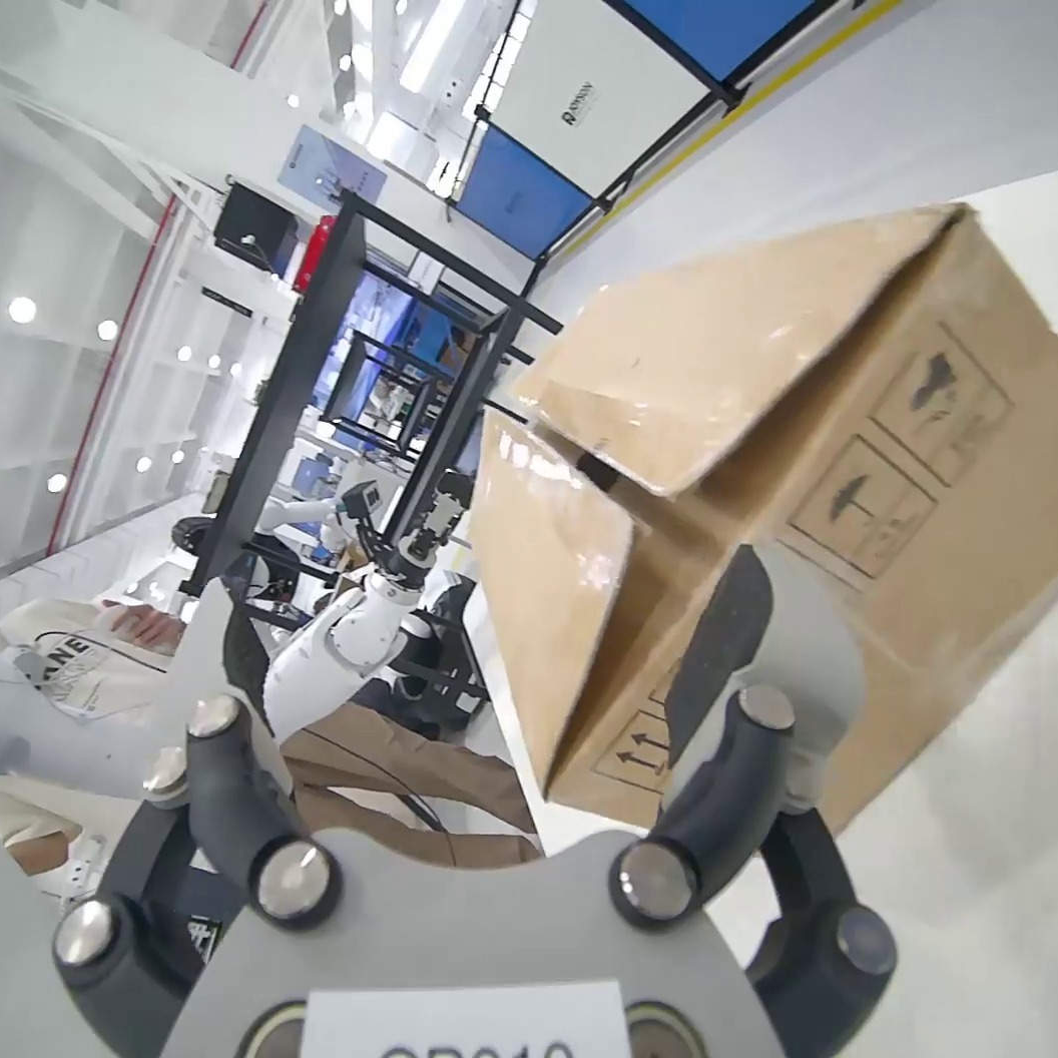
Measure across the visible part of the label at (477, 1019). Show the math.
Actual size ≈ 3.7 cm
Endpoints: (306, 1019), (625, 1019)
Size in the image = 625 - 306 = 319 px
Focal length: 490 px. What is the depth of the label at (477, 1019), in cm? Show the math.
Depth = focal length × actual size / size in the image = 490 × 3.7 / 319 = 5.7 cm
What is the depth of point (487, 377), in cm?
95.1
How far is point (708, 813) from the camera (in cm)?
6.2
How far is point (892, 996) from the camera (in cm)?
18.8
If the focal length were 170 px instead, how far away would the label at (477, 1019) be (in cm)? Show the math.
Depth = focal length × actual size / size in the image = 170 × 3.7 / 319 = 2.0 cm
